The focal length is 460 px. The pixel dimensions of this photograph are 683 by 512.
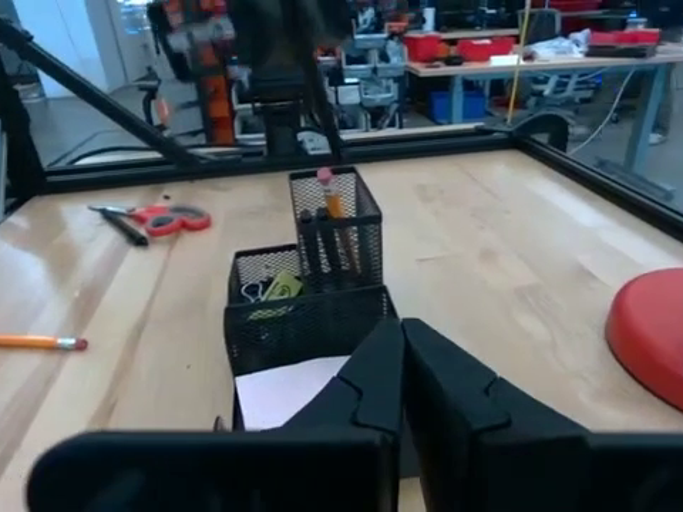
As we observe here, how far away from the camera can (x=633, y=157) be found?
2555 mm

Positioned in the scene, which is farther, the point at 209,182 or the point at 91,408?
the point at 209,182

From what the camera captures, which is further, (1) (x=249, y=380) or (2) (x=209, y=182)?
(2) (x=209, y=182)

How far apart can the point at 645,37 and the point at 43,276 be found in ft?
8.701

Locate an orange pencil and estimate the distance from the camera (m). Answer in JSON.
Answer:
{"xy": [333, 205], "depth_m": 0.270}

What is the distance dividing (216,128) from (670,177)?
8.252 feet

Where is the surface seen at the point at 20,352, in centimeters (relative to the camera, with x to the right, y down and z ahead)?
(-23.5, 7.0, 34.0)

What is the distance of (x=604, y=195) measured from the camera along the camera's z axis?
520 millimetres

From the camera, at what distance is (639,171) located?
2597 millimetres

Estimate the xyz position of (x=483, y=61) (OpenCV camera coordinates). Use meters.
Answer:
(0.665, -0.912, 2.141)

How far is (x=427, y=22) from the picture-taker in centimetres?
343.1

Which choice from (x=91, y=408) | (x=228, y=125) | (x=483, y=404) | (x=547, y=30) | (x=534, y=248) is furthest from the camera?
(x=547, y=30)

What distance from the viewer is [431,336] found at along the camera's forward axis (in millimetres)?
91

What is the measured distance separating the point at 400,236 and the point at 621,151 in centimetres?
308.4

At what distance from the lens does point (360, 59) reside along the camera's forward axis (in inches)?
77.44

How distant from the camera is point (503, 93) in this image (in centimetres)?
352.4

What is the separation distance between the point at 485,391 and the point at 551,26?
11.645 feet

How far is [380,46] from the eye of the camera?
1.948m
